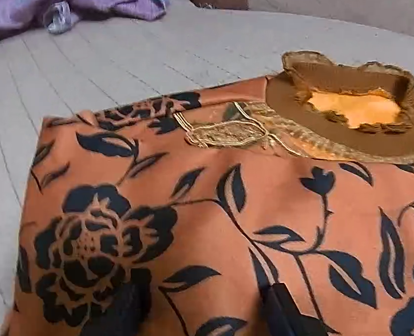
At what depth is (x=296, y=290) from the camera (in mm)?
118

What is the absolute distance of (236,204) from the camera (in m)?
0.14

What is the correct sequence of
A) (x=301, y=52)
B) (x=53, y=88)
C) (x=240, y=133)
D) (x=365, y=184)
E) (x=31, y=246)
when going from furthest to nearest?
(x=53, y=88) > (x=301, y=52) > (x=240, y=133) > (x=365, y=184) > (x=31, y=246)

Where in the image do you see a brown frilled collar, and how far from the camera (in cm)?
(350, 115), 21.2 cm

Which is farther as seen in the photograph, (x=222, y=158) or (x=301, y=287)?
(x=222, y=158)

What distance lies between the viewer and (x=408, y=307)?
0.10 m

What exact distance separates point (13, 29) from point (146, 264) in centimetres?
49.3

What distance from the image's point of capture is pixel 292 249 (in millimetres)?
129

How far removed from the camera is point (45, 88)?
0.899 feet

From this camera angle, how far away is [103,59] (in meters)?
0.30

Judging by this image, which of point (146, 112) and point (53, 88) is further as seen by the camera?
point (53, 88)

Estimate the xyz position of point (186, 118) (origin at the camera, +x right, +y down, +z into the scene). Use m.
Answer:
(-0.015, -0.035, 0.213)

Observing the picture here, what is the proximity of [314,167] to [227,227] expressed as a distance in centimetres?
6.5

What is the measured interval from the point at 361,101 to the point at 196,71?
14.7 centimetres

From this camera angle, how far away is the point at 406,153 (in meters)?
0.18

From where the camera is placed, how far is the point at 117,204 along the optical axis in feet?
0.48

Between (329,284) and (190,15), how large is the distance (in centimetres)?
40.3

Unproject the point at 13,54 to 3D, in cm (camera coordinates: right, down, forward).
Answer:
(-27.9, -17.8, 36.0)
